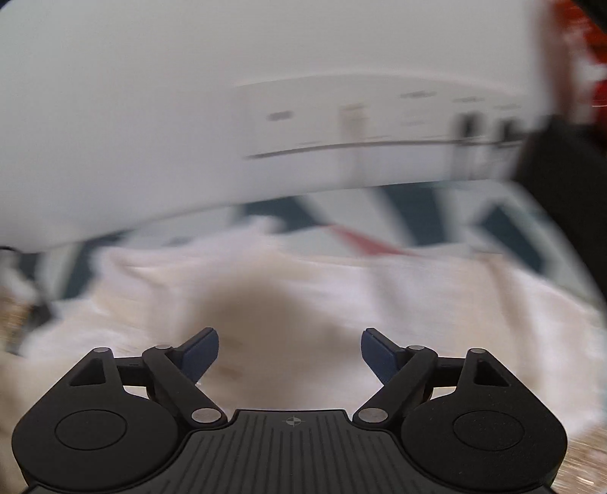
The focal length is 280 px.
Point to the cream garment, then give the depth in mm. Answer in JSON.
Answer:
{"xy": [342, 289], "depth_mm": 264}

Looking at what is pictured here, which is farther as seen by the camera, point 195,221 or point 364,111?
point 195,221

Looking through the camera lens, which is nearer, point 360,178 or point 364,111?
point 364,111

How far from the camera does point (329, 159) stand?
337 mm

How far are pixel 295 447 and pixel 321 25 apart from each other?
0.336 m

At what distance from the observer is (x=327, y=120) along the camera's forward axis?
0.302 metres

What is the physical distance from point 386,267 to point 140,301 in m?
0.256

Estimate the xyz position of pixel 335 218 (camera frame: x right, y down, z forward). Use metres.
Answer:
(0.059, -0.059, 0.345)

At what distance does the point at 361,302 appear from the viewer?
0.249 meters

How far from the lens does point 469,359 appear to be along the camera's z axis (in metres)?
0.077

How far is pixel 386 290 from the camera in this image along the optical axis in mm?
252

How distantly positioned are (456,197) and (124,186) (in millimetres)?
448

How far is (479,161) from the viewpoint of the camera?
0.349 metres

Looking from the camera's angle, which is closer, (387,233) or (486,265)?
(486,265)

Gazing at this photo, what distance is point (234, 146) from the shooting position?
0.316 meters

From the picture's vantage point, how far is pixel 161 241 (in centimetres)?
36.1

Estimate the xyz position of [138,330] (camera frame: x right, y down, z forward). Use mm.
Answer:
(-150, 64, 254)

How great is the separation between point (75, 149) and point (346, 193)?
382 millimetres
